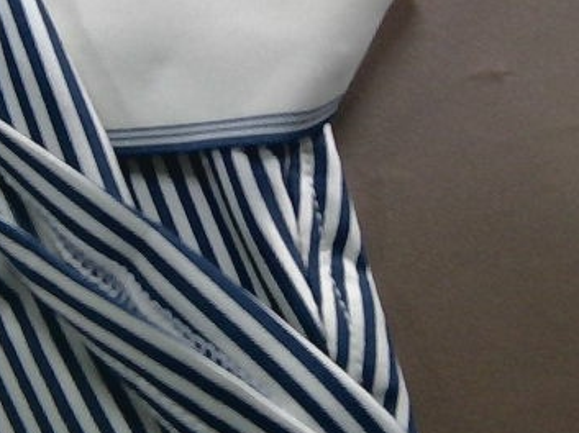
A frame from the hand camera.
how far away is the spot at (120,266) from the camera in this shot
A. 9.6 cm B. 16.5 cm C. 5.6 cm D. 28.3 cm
B
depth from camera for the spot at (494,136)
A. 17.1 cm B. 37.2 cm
A
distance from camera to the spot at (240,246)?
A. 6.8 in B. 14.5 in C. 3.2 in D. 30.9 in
A
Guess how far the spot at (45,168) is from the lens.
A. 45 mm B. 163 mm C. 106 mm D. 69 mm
B
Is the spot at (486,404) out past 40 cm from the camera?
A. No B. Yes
A
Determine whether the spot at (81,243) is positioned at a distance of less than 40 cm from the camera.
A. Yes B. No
A
